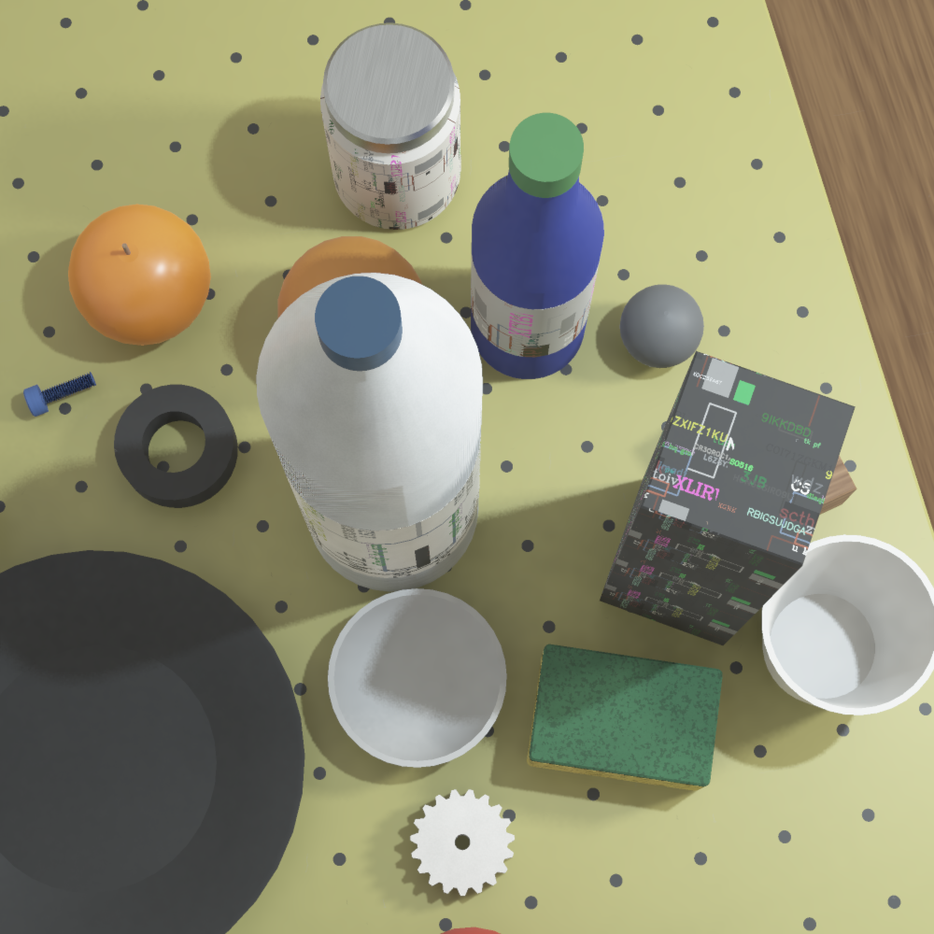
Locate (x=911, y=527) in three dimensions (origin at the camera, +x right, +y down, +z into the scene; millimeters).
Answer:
(227, 31, 935)

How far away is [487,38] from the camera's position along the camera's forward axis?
998mm

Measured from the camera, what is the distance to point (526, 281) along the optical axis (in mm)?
813

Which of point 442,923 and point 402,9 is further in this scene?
point 402,9

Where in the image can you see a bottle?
[377,426]

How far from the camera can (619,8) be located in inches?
39.46

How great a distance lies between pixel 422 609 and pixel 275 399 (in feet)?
0.789

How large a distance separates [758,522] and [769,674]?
230mm

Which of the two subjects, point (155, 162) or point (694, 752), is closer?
point (694, 752)

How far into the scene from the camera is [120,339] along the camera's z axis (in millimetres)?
922

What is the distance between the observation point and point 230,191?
0.977 m

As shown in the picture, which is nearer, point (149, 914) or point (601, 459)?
point (149, 914)

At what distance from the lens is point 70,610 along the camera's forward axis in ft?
2.996

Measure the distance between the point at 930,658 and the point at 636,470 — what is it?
0.183 metres

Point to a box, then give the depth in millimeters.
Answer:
[727,500], 708 millimeters

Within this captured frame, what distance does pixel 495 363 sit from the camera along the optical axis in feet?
3.097

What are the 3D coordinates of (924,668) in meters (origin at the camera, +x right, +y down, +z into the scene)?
(0.211, 0.093, 0.843)

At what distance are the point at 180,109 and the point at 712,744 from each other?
44.0 centimetres

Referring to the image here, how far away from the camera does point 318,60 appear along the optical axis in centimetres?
99.5
